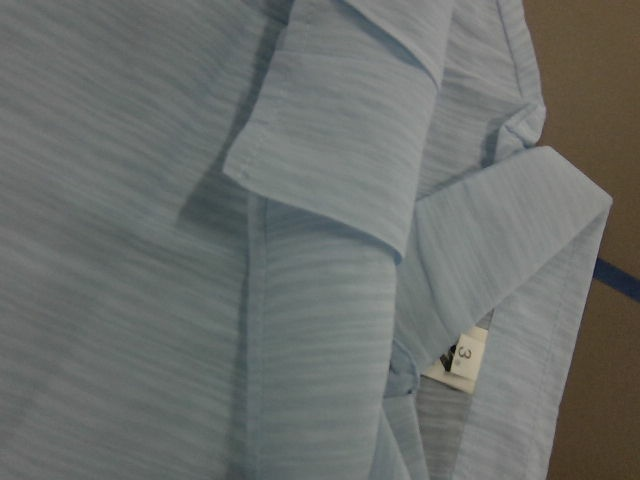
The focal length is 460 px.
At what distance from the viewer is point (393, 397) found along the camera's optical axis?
0.165 meters

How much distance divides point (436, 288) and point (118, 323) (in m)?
0.112

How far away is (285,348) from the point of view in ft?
0.490

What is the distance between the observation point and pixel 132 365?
0.145m

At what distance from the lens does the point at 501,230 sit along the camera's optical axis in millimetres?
185

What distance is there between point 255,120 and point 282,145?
0.51 inches

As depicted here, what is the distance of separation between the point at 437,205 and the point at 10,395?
0.156m

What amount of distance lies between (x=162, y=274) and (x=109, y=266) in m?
0.016

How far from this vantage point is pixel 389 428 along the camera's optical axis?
0.513 feet

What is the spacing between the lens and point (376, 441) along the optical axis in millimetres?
152

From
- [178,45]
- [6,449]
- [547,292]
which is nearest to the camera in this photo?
[6,449]

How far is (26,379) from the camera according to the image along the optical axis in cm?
13.7

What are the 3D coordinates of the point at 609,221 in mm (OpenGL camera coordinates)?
(130, 8, -208)

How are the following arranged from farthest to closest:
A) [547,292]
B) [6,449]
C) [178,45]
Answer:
1. [547,292]
2. [178,45]
3. [6,449]

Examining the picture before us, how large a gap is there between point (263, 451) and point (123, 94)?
128 mm

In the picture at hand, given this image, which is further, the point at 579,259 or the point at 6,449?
the point at 579,259

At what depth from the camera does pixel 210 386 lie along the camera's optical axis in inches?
5.92

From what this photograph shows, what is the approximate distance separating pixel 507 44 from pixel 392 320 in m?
0.144

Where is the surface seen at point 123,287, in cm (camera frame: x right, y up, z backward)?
(-6.4, -1.6, -14.9)

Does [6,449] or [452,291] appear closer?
[6,449]

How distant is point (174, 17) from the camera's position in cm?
16.7

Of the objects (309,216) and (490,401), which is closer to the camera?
(309,216)

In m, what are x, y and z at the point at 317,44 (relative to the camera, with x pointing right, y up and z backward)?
(-0.001, 0.071, -0.170)
